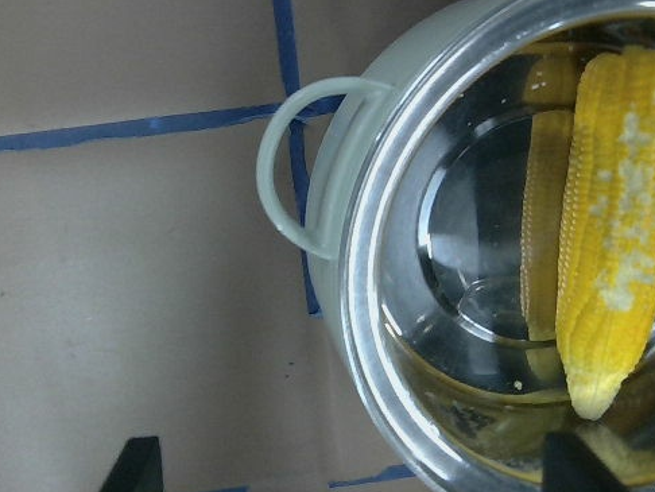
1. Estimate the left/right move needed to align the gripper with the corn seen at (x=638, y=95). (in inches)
5.4 right
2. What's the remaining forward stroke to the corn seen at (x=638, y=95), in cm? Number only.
12.3
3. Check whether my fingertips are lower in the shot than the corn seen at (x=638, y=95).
yes
